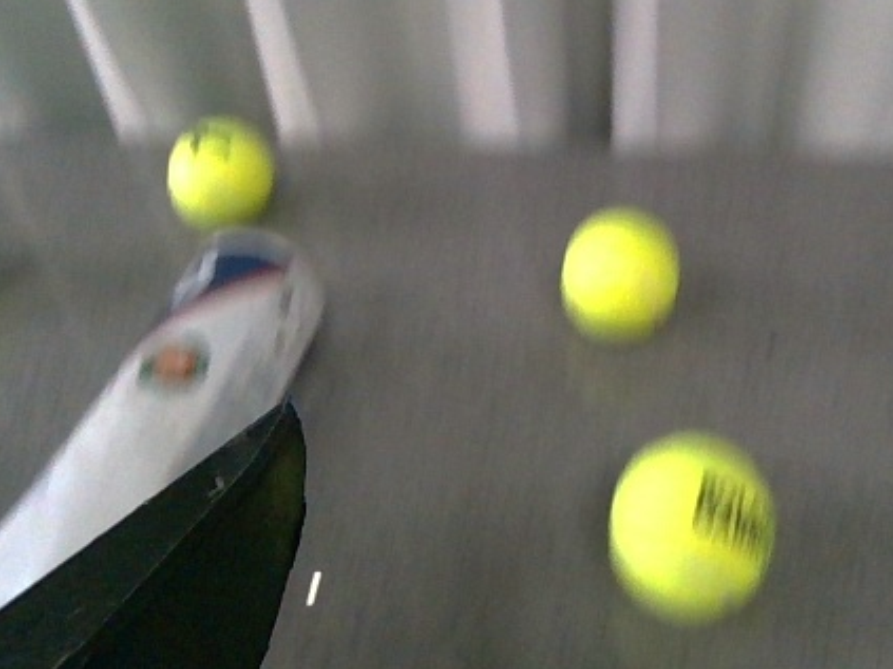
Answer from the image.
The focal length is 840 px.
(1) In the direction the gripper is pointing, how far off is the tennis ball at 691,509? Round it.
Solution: 0.16 metres
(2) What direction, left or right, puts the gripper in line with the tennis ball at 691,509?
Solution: Right
